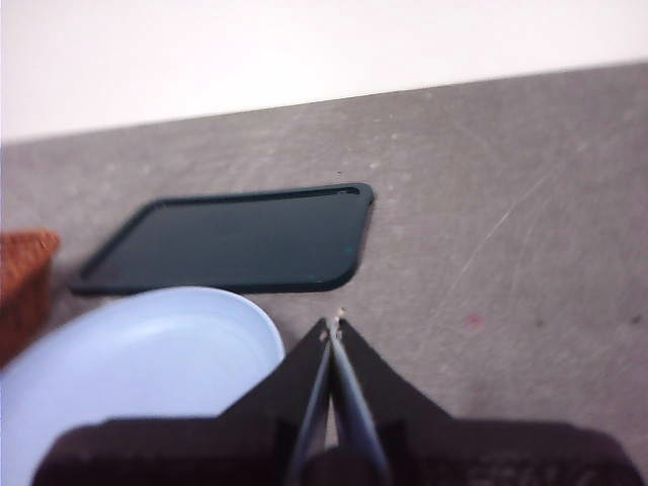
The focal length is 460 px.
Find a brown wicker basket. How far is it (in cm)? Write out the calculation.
Position in the image: (32, 309)
Endpoints: (29, 231), (29, 341)
Span in pixels = 341 − 231 = 110 px
True span ≈ 9.1 cm
Depth = focal length × true span / span in pixels = 460 × 9.1 / 110 = 38.1 cm
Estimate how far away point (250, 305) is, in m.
0.309
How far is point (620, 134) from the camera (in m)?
0.474
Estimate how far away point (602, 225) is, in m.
0.352
